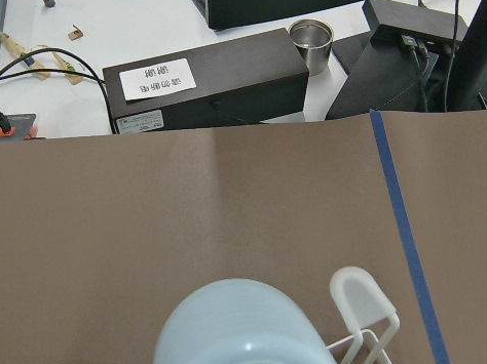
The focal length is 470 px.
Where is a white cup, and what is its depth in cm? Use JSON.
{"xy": [239, 351], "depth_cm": 17.8}
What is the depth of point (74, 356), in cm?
34.1
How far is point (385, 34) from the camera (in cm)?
58.3
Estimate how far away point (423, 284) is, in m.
0.359
